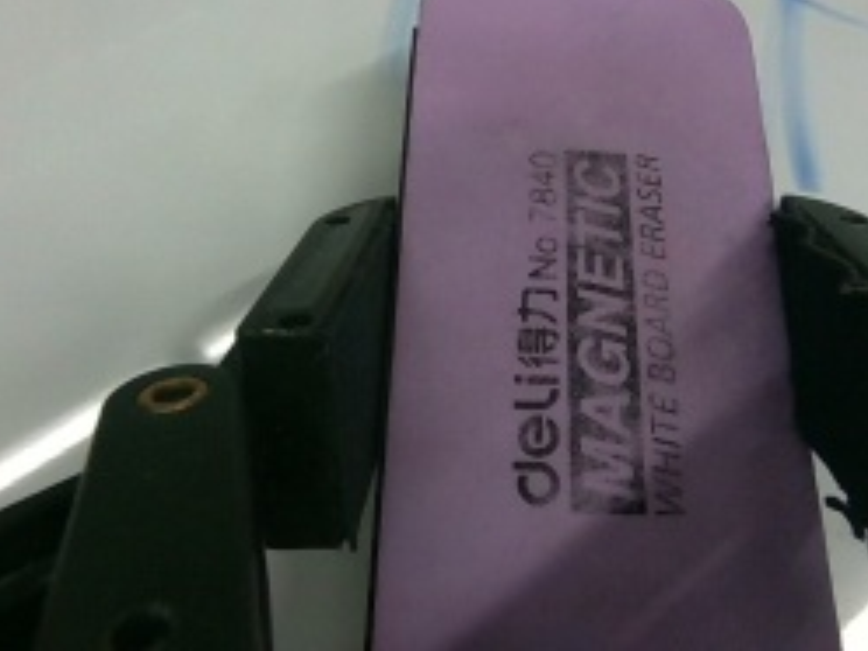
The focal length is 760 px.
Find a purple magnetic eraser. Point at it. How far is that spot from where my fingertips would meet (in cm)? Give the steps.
Where the fingertips would meet: at (579, 282), depth ≈ 11.4 cm
Purple magnetic eraser: at (600, 502), depth ≈ 7.5 cm
Forward = object depth - fingertip depth = 7.5 - 11.4 = -3.9 cm
Right of the fingertips ≈ -0.1 cm
Down from the fingertips ≈ 1.9 cm
Distance = √(forward² + right² + down²) = √((-3.9)² + (-0.1)² + 1.9²) = 4.3 cm
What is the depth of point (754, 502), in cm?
7.7
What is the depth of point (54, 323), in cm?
11.5
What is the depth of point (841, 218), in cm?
8.9
